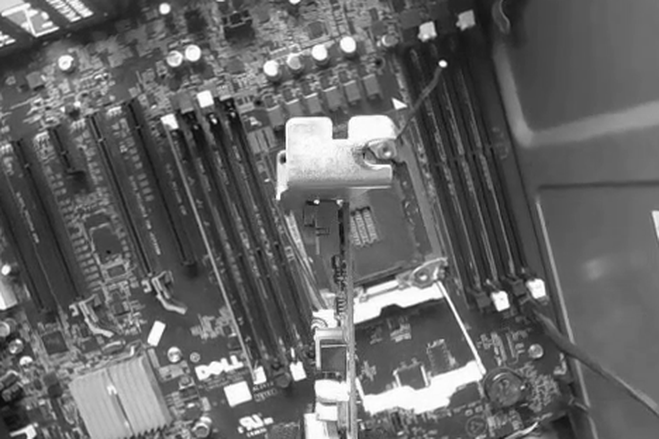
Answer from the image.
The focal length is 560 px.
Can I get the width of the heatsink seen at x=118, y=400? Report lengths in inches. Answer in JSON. {"estimate_in": 1.8}
